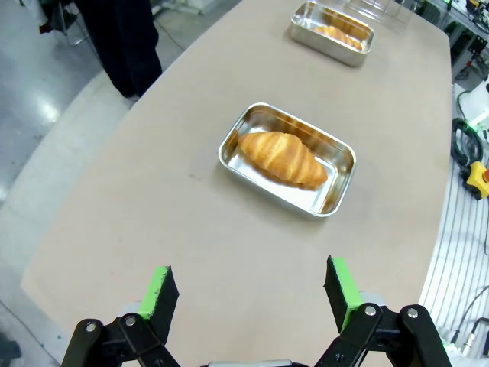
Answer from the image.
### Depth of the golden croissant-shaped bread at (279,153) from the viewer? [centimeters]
Close to 40.3 cm.

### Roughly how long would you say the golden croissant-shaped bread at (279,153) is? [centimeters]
Somewhere around 14.1 cm.

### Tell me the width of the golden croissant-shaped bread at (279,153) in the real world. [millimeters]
70 mm wide.

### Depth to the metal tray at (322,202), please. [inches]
16.5 in or so.

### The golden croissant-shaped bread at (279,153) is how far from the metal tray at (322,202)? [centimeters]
approx 10.2 cm

